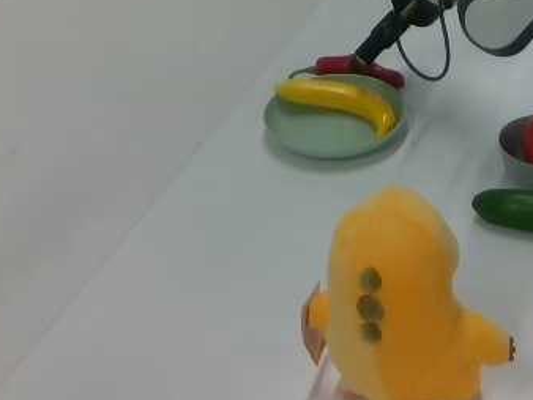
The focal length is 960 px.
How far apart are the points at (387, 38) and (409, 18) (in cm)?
4.0
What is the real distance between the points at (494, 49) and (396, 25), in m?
0.21
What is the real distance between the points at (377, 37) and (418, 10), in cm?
6.4
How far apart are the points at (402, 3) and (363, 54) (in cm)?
8.9
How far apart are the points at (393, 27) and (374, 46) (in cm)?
3.6
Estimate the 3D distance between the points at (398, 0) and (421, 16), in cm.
3.8
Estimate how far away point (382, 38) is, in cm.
127.3
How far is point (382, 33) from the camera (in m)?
1.27
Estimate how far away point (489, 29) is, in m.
1.10
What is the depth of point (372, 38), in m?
1.28
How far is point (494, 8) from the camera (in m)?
1.09
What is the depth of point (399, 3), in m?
1.27
